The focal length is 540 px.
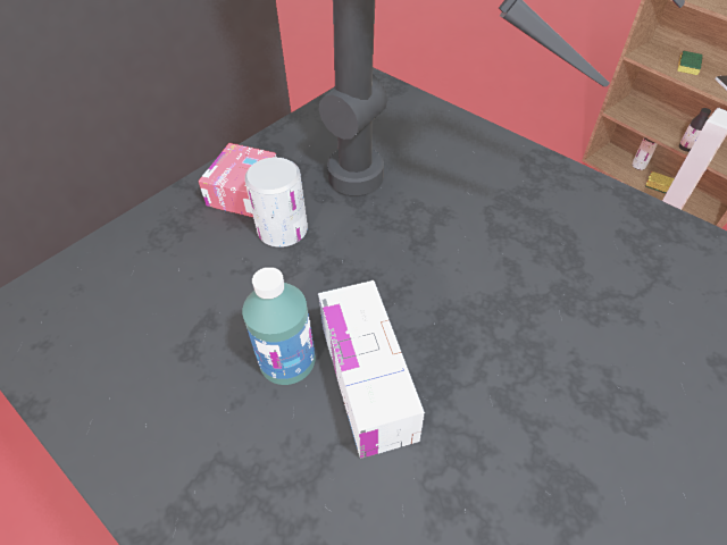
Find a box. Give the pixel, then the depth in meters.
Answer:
(370, 370), 0.573 meters

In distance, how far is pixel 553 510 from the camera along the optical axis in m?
0.55

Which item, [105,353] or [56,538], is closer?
[105,353]

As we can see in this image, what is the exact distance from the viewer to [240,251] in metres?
0.78

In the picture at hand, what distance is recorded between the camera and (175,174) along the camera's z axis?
1239 mm

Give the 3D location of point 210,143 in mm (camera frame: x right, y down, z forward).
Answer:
(-357, -302, 1270)

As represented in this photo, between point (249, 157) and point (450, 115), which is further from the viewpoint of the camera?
point (450, 115)

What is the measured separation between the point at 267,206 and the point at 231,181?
118mm

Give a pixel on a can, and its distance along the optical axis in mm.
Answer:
(276, 201), 715 mm

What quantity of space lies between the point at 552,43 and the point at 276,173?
1.236 ft

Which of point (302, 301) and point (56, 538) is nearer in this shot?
point (302, 301)

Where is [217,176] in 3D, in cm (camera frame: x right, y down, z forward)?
(-21.8, -14.4, 81.1)

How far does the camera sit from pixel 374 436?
0.55m

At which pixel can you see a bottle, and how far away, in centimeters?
(278,328), 56.1 centimeters

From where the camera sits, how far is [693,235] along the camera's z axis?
2.590ft

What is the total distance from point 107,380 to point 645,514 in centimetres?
61.6

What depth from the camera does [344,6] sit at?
64.0 centimetres

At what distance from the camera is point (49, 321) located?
71.1 centimetres

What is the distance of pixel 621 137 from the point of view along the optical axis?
6.963 ft

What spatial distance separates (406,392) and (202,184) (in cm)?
45.7
